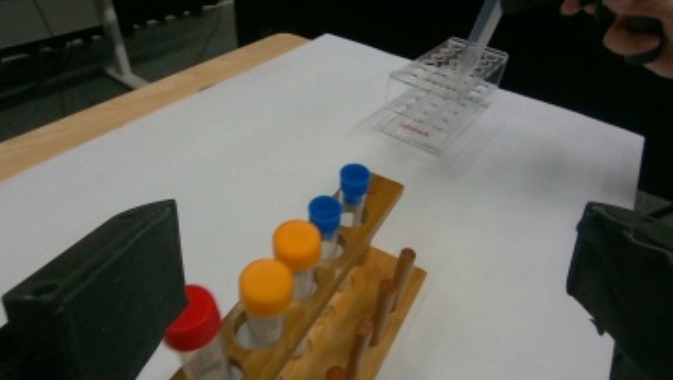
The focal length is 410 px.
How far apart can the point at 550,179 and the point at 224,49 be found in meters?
1.998

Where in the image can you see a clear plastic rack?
(446, 94)

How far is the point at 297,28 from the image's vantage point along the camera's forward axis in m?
1.577

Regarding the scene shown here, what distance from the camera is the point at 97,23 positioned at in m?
1.656

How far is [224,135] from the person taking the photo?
1.487ft

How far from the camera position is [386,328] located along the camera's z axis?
0.879 ft

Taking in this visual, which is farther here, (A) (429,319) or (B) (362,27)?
(B) (362,27)

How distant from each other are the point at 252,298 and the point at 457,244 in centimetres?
24.2

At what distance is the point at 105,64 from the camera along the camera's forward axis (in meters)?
1.886

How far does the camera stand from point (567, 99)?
104.6cm

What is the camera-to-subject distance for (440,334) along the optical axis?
282mm

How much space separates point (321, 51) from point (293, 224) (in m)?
0.533

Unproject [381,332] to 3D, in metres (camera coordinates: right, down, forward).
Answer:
(0.028, 0.088, 0.246)

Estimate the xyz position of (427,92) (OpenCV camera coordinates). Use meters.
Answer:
(0.095, -0.102, 0.425)

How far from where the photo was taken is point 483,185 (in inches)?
16.40

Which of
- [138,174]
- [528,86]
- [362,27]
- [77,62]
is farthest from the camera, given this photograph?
[77,62]

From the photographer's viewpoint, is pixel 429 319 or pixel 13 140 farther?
pixel 13 140

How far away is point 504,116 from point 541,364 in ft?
1.144
